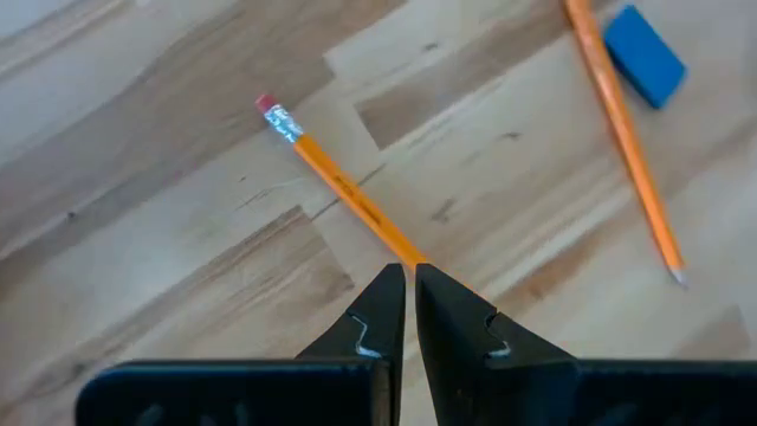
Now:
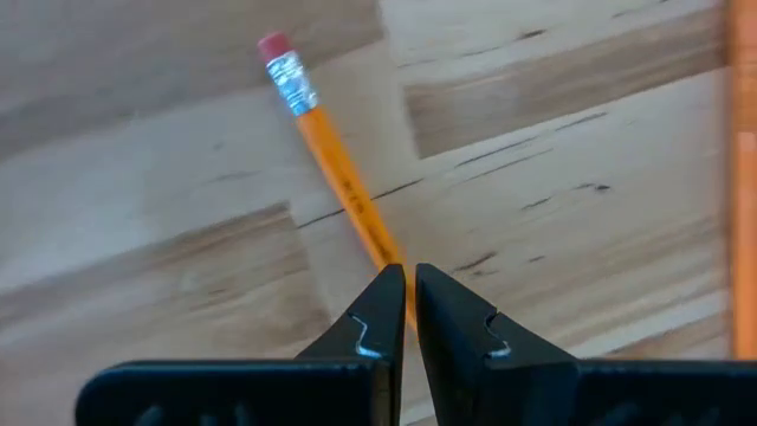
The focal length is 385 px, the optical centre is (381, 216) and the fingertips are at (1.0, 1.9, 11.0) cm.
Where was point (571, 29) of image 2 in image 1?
[456, 37]
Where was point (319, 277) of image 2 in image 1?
[335, 251]
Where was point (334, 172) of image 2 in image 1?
[326, 172]
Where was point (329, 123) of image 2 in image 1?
[314, 142]
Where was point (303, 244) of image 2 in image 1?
[318, 230]
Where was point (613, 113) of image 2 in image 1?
[505, 82]
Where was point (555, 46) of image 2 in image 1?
[448, 51]
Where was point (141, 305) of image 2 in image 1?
[218, 303]
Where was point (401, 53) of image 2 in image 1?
[348, 84]
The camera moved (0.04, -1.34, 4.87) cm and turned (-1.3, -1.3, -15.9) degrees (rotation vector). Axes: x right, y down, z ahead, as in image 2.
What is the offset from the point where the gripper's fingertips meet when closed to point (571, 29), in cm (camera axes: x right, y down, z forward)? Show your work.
Same point in image 1: (456, 37)
Lens distortion: small
Corrected for the turn = (456, 37) rotated by (1.3, 1.3, 15.9) degrees = (514, 54)
Shift in x = 514 - 571 = -57 px
Pixels from centre = 514 - 381 = 133 px
Depth = (focal length · move right - pixels from centre · move ahead) / shift = (385 · 0.04 - 133 · 4.87) / (-57) = (15.4 - 647.71) / (-57) = -632.31 / (-57) = 11.1 cm
Right of the camera = (x - centre x) · depth / focal length = (571 - 381) · 11.1 / 385 = 5.5 cm
Down from the camera = (y - centre y) · depth / focal length = (29 - 216) · 11.1 / 385 = -5.4 cm
Offset = (right, down, depth) - fingertips = (5.5, -5.4, 11.1) - (1.0, 1.9, 11.0) = (4.5, -7.3, 0.1) cm
If I closed now, would that point be between the fingertips? no
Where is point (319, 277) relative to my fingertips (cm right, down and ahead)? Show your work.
Same point in image 1: (335, 251)
Lens distortion: small
Corrected for the turn = (335, 251) rotated by (1.3, 1.3, 15.9) degrees = (337, 230)
Shift in y = 230 - 277 = -47 px
Pixels from centre = 230 - 216 = 14 px
Depth = (focal length · move down - pixels from centre · move ahead) / shift = (385 · (-1.34) - 14 · 4.87) / (-47) = (-515.9 - 68.18) / (-47) = -584.08 / (-47) = 12.4 cm
Right of the camera = (x - centre x) · depth / focal length = (319 - 381) · 12.4 / 385 = -2.0 cm
Down from the camera = (y - centre y) · depth / focal length = (277 - 216) · 12.4 / 385 = 2.0 cm
Offset = (right, down, depth) - fingertips = (-2.0, 2.0, 12.4) - (1.0, 1.9, 11.0) = (-3.0, 0.1, 1.4) cm
If I closed now, would that point be between the fingertips? maybe
